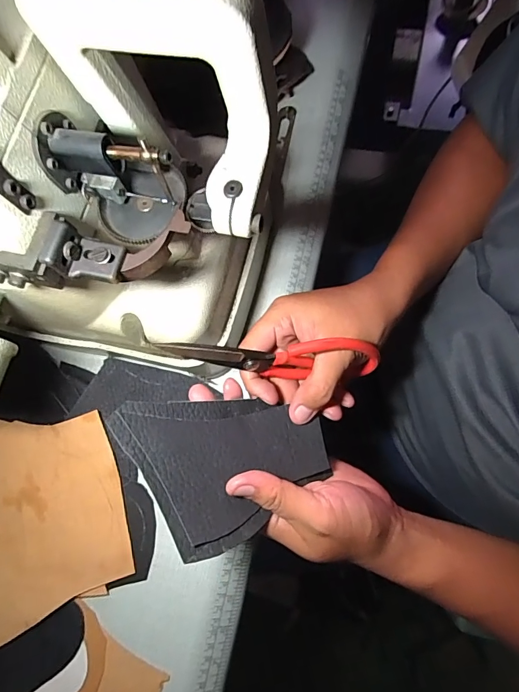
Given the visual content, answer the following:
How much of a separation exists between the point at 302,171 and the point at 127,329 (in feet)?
0.867

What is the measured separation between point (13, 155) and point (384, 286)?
263mm

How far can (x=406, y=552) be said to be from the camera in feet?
0.956

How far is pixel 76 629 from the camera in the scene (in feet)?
1.166

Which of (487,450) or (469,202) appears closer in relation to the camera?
(487,450)

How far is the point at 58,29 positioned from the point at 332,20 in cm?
44.8

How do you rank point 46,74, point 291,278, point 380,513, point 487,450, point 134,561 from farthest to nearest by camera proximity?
1. point 291,278
2. point 134,561
3. point 487,450
4. point 380,513
5. point 46,74

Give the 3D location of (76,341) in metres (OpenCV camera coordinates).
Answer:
(-0.166, -0.003, 0.376)

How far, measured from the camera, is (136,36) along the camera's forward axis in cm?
17.9

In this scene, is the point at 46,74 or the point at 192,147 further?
the point at 192,147

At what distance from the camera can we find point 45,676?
0.343 meters

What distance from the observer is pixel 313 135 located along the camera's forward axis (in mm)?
456

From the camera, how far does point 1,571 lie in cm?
36.3

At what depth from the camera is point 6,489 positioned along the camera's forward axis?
15.11 inches

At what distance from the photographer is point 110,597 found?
361mm

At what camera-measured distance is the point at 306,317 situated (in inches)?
12.47

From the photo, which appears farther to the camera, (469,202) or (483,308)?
(469,202)

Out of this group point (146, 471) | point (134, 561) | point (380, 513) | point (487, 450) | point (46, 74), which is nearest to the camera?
point (46, 74)

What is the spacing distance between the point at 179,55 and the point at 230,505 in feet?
0.828

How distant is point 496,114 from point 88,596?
57.7 cm

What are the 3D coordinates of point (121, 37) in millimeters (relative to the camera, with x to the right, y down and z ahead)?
(-60, -134, 181)

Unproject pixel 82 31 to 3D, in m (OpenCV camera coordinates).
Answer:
(-0.077, -0.137, 0.183)

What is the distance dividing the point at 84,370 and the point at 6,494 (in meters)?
0.132
